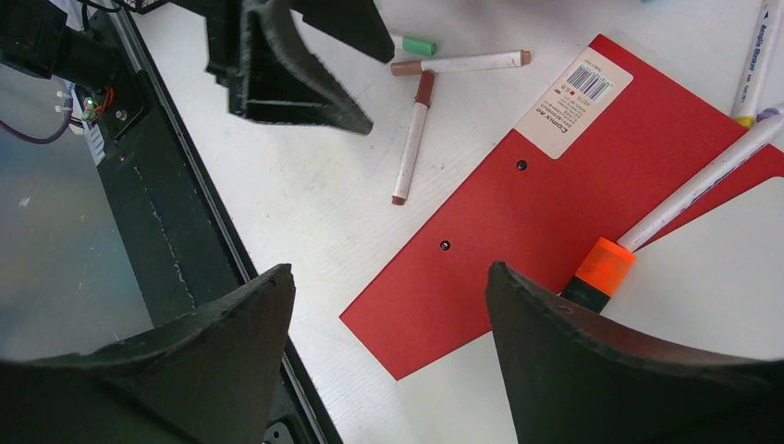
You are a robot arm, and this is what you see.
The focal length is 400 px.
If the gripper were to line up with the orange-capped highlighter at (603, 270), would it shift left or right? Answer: Right.
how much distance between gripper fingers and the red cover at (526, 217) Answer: Approximately 18.6 cm.
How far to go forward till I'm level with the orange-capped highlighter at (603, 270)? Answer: Approximately 6.6 cm.
